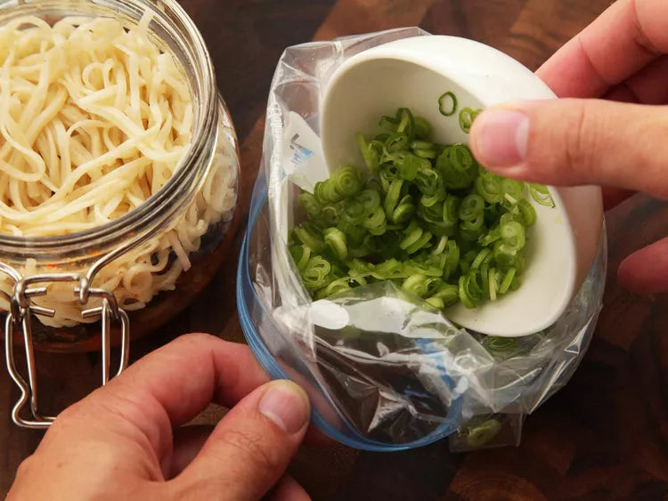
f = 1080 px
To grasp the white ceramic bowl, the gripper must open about 95 mm.
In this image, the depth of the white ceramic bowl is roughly 309 mm.
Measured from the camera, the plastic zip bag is 334 mm away.
